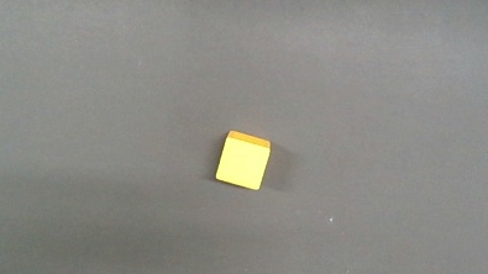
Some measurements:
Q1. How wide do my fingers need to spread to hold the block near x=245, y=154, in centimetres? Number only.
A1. 4.9

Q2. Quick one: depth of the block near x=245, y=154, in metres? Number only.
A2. 0.528

